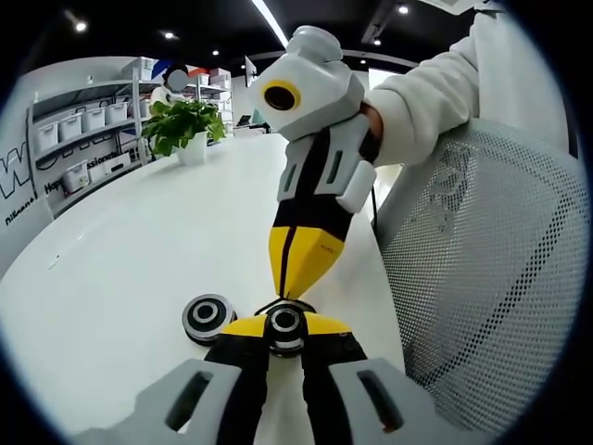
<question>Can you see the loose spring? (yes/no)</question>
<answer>no</answer>
